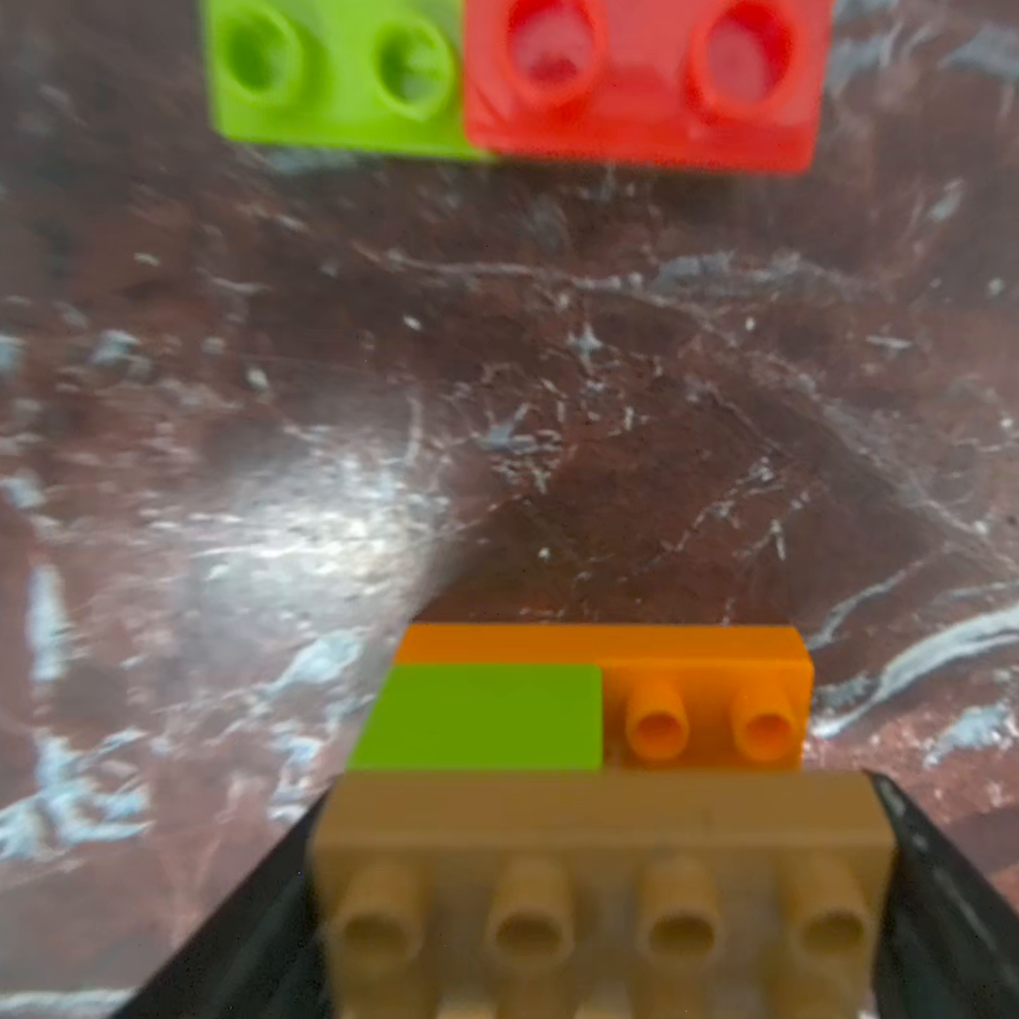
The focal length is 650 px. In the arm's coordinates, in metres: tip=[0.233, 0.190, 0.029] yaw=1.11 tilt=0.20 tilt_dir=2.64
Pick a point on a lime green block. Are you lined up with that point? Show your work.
Lime green block: pixel (458, 717)
Going straight down, the gripper lands at: (611, 807)
Offset right in the picture: about -0.021 m
Offset up in the picture: about 0.017 m
Picture right, in the arm's axes = (cos(yaw), sin(yaw)) = (cos(1.11), sin(1.11)) = (0.445, 0.896)
Picture up, in the arm's axes = (-sin(yaw), cos(yaw)) = (-0.896, 0.445)
Move = offset right * picture right + offset up * picture up = -0.021 * (0.445, 0.896) + 0.017 * (-0.896, 0.445) = (-0.025, -0.011) m
Goal = tip + move = (0.233, 0.190) + (-0.025, -0.011) = (0.208, 0.179) m
Length of the move = sqrt((-0.025)^2 + (-0.011)^2) = 0.027 m
Lined up (within 0.02 m)? 0.027 >= 0.02, so no
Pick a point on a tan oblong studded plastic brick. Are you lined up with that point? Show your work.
Tan oblong studded plastic brick: pixel (735, 874)
Going straight down, the gripper lands at: (611, 807)
Offset right in the picture: about 0.013 m
Offset up in the picture: about 0.013 m, after correcting for the viewing angle (in raw pixels, the point is below the landing spot)
Picture right, in the arm's axes = (cos(yaw), sin(yaw)) = (cos(1.11), sin(1.11)) = (0.445, 0.896)
Picture up, in the arm's axes = (-sin(yaw), cos(yaw)) = (-0.896, 0.445)
Move = offset right * picture right + offset up * picture up = 0.013 * (0.445, 0.896) + 0.013 * (-0.896, 0.445) = (-0.006, 0.017) m
Goal = tip + move = (0.233, 0.190) + (-0.006, 0.017) = (0.227, 0.207) m
Length of the move = sqrt((-0.006)^2 + 0.017^2) = 0.018 m
Lined up (within 0.02 m)? 0.018 < 0.02, so yes
